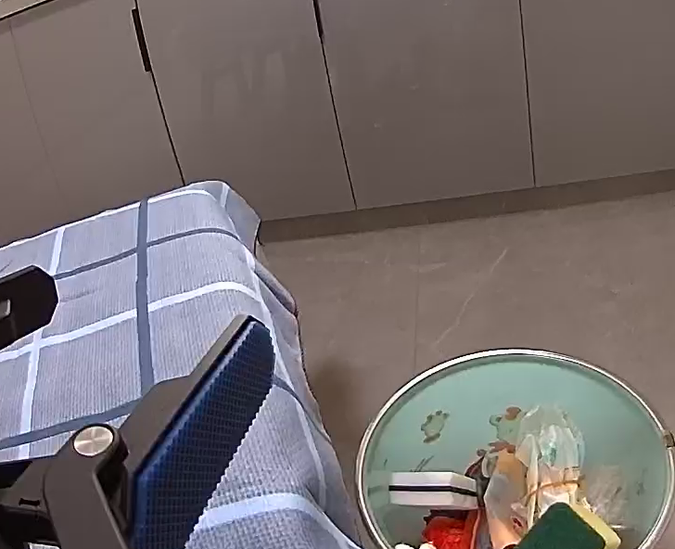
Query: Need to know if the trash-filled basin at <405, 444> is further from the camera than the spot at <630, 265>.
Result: Nope
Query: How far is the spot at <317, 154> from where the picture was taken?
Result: Approx. 130 cm
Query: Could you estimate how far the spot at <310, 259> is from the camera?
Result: Approx. 140 cm
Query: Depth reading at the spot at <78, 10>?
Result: Approx. 119 cm
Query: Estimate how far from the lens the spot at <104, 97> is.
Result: Approx. 130 cm
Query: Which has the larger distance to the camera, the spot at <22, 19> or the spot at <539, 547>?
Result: The spot at <22, 19>
